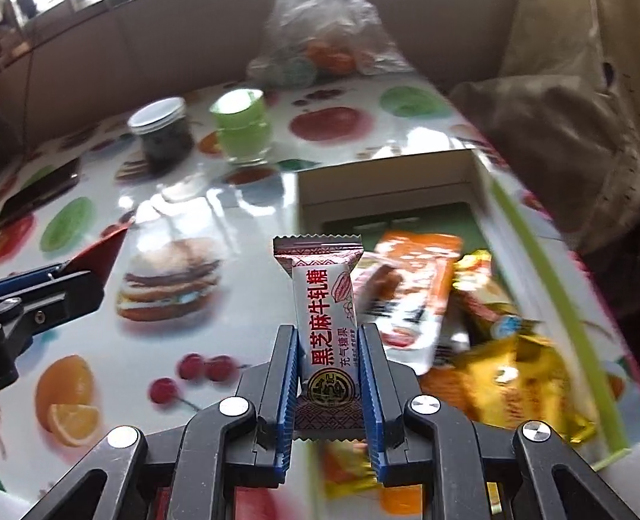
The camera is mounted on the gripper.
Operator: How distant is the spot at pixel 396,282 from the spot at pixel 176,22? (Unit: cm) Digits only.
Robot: 58.7
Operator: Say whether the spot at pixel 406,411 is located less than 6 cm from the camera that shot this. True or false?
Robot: False
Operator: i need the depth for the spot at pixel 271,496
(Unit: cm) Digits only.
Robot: 16.0
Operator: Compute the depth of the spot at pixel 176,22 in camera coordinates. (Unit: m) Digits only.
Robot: 0.496
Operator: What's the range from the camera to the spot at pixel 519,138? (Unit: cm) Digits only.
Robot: 50.8
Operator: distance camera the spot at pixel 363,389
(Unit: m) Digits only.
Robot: 0.098
